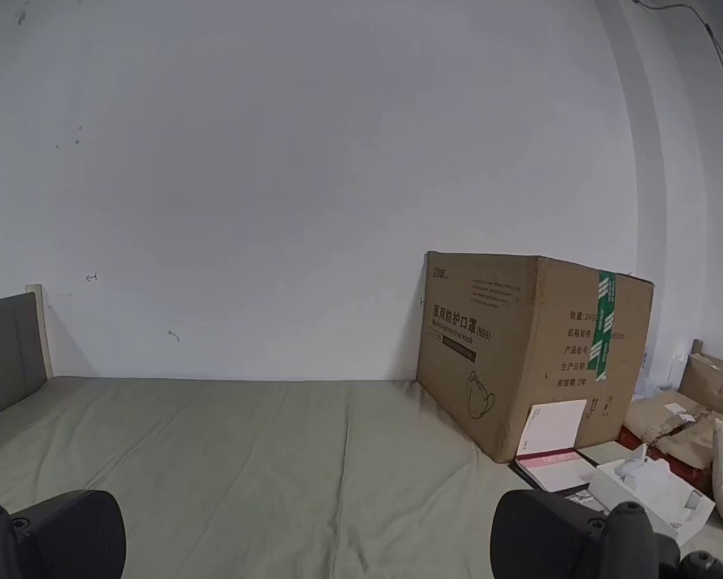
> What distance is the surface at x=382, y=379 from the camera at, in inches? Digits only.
49.6
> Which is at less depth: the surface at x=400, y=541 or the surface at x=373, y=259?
surface at x=400, y=541
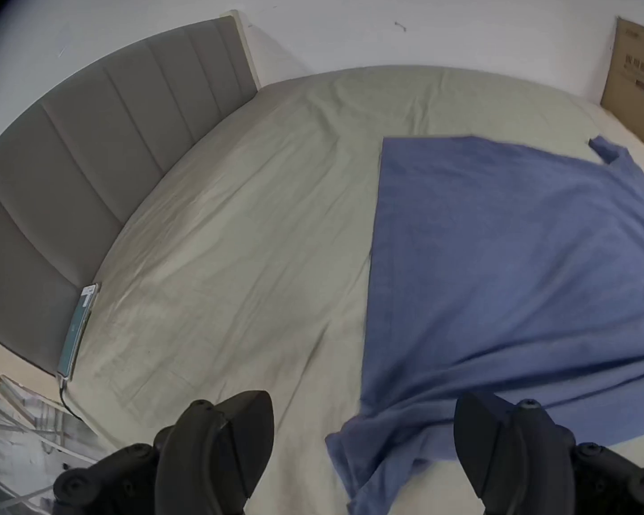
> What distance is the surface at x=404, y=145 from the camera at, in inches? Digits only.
13.3
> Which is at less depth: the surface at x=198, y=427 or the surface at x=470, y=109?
surface at x=198, y=427
